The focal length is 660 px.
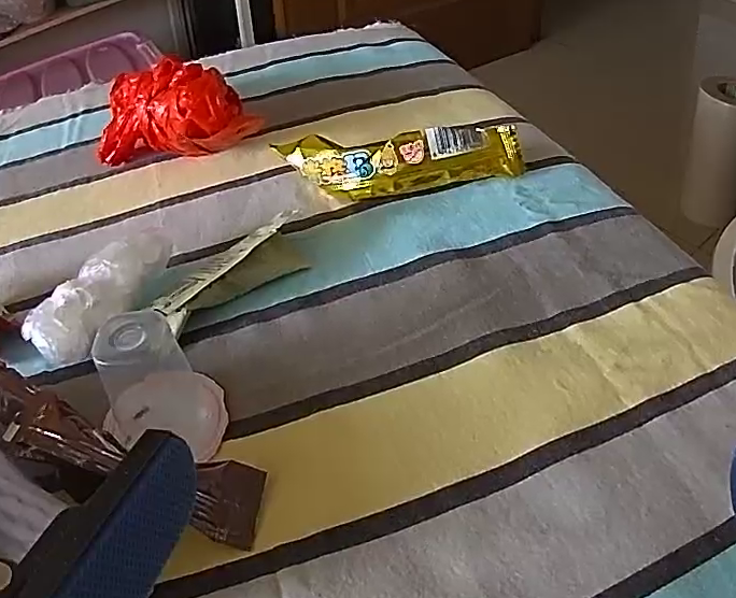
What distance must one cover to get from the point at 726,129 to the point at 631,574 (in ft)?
3.21

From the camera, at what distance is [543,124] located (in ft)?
4.51

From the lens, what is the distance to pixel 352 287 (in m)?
0.26

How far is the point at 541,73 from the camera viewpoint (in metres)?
1.58

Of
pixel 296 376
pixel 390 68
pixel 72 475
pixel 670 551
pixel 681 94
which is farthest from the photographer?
pixel 681 94

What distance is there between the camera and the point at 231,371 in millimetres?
236

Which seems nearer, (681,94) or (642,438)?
(642,438)

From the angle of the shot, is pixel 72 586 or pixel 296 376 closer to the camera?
pixel 72 586

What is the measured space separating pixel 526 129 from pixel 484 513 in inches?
9.42

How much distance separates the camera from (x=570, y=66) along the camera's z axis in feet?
5.29

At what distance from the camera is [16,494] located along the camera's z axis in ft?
0.54

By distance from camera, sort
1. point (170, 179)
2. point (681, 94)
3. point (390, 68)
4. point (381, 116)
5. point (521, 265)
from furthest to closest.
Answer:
point (681, 94) > point (390, 68) > point (381, 116) > point (170, 179) > point (521, 265)

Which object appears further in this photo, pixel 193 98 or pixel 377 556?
pixel 193 98

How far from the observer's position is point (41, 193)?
34.7 centimetres

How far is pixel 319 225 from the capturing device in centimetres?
29.9

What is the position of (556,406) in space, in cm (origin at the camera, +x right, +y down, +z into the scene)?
(6.1, 3.6, 20.8)

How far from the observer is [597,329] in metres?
0.23

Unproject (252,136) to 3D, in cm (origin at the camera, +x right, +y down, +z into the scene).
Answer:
(-6.9, -9.3, 37.1)

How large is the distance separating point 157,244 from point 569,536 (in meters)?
0.20

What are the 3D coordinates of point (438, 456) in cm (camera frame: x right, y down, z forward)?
(2.1, 4.9, 20.1)

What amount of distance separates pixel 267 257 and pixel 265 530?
12.6 cm

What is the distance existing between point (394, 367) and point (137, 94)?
0.23 m

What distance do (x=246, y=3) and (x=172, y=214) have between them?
90.4 cm
